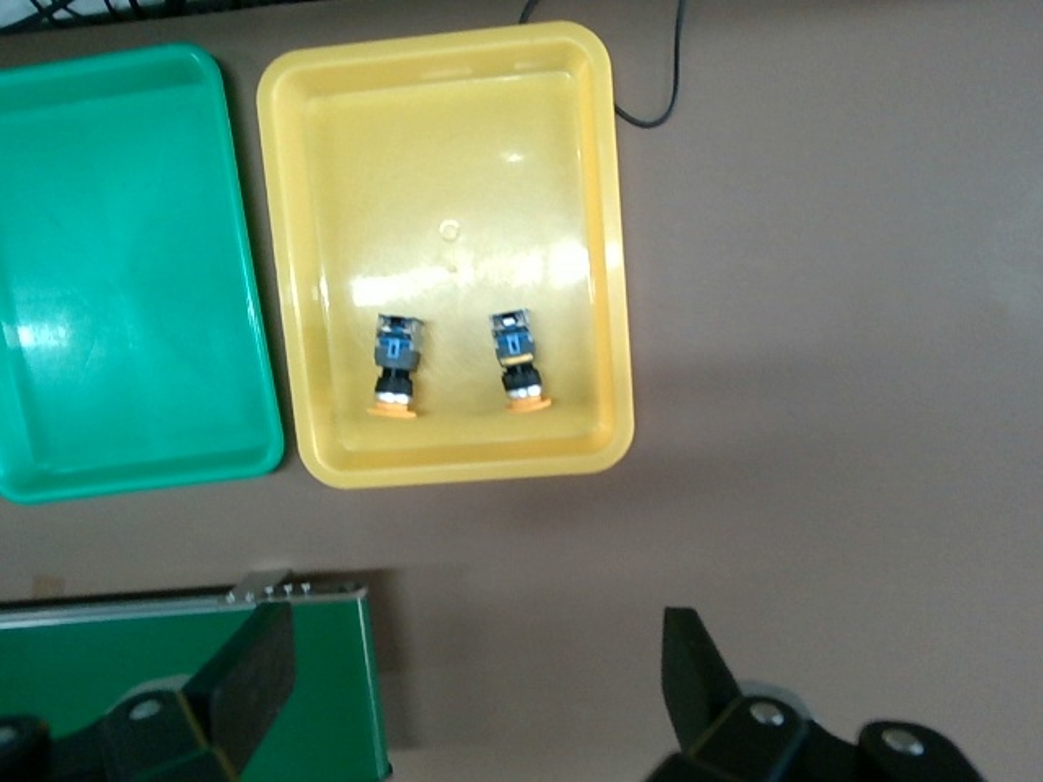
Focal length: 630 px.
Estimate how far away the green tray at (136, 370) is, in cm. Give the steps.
Physical size ≈ 33.6 cm
Opposite edges: (90, 58), (144, 488)
Size in pixels = √((144 − 90)² + (488 − 58)²) = 433 px
Depth = focal length × physical size / size in pixels = 630 × 33.6 / 433 = 48.9 cm
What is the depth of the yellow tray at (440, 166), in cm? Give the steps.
Physical size ≈ 33.4 cm
Opposite edges: (430, 36), (467, 480)
Size in pixels = √((467 − 430)² + (480 − 36)²) = 446 px
Depth = focal length × physical size / size in pixels = 630 × 33.4 / 446 = 47.2 cm
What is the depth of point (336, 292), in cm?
51.0
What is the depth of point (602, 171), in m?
0.465
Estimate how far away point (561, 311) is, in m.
0.504
